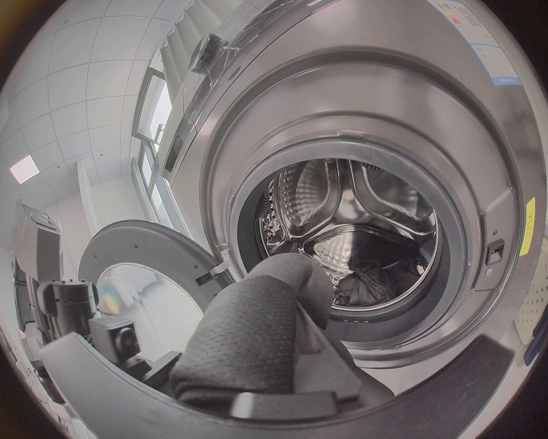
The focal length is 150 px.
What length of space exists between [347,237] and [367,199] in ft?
0.457

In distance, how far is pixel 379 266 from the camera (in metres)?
0.311

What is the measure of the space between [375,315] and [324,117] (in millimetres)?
315

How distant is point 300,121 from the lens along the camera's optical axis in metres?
0.117

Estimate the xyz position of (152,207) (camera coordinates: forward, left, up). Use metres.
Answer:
(2.668, 2.638, 0.264)

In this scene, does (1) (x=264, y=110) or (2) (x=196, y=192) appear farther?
(2) (x=196, y=192)

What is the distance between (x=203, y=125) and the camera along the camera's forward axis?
16.9 cm

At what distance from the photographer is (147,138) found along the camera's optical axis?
1863mm

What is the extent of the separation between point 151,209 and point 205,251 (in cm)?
347.6

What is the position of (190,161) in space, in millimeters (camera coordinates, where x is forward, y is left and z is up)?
(216, 137, 96)

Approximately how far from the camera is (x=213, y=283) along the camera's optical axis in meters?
0.259

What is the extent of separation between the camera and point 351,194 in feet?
1.186

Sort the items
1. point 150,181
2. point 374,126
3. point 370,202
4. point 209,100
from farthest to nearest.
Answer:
point 150,181, point 370,202, point 209,100, point 374,126

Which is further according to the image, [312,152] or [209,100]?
[209,100]

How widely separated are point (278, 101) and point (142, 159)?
3.754 metres

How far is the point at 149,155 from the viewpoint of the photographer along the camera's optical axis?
201.8 cm

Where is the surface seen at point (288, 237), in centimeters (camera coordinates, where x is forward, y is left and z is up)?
(55.4, -5.5, -6.8)

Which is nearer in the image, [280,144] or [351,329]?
[280,144]

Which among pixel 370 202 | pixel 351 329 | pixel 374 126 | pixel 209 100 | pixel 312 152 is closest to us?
pixel 374 126

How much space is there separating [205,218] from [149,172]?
319.9 centimetres

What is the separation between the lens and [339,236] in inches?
17.40

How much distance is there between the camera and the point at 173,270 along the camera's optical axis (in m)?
0.237

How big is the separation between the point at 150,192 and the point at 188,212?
133.76 inches
